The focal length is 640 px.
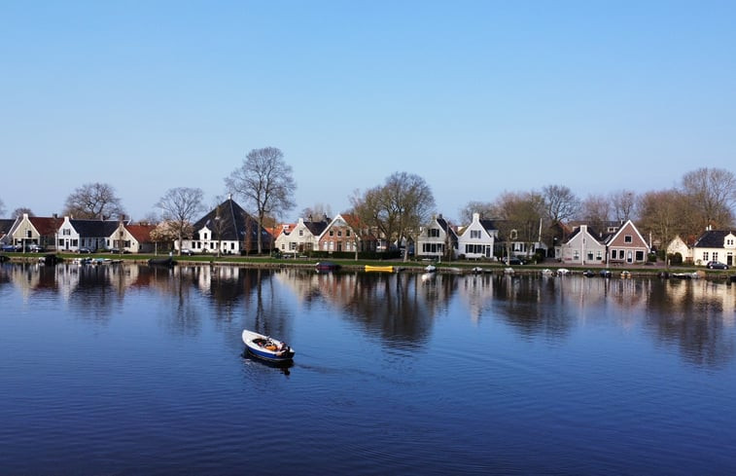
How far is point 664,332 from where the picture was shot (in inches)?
1409

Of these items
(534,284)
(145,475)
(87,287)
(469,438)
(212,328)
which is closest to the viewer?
(145,475)

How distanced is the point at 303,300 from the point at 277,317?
878 cm

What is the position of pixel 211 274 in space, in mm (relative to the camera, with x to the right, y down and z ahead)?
(-16682, 3834, 68250)

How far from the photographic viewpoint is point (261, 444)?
17219 mm

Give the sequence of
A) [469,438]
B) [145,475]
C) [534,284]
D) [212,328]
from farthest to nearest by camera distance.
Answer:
[534,284]
[212,328]
[469,438]
[145,475]

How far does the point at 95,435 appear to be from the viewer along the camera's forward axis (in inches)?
684

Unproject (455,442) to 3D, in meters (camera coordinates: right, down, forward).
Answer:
(2.42, 5.64, 17.69)

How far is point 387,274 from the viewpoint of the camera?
236 feet

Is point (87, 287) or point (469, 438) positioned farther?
point (87, 287)

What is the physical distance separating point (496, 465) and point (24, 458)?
38.5 feet

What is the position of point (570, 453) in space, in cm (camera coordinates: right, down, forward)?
(542, 576, 1717)

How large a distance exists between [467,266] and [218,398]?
5885 centimetres

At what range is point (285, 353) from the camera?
2552 centimetres

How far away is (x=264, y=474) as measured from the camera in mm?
15359

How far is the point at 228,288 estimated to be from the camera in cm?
5362

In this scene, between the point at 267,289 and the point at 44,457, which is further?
the point at 267,289

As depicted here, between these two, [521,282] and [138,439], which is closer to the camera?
[138,439]

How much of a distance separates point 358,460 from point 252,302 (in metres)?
29.4

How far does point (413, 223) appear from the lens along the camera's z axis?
260ft

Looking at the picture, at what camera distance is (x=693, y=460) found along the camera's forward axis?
1695 cm

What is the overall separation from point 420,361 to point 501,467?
34.9 feet

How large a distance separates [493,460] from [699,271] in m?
66.3
